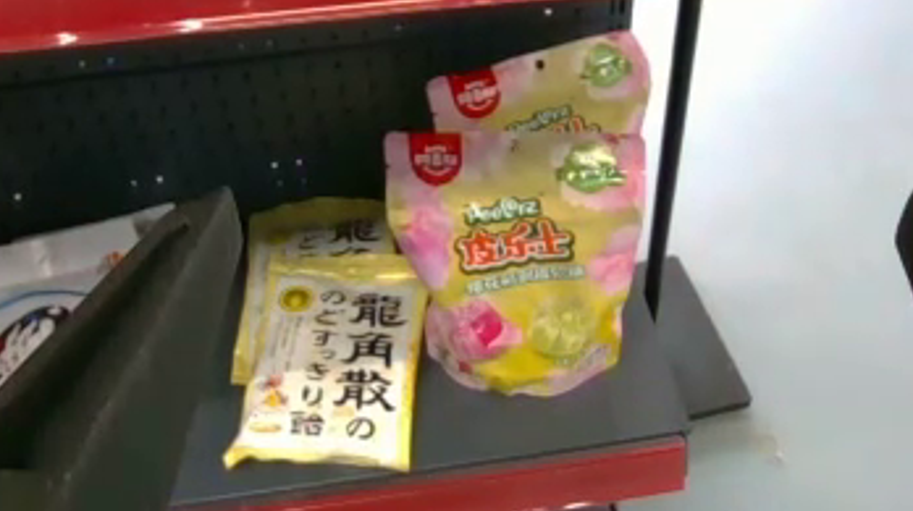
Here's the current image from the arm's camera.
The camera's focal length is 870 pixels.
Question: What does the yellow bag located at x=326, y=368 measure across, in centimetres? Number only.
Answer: 11.8

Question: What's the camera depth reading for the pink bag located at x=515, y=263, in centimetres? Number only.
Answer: 59.5

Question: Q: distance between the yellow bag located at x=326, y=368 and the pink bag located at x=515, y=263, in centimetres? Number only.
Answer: 17.2

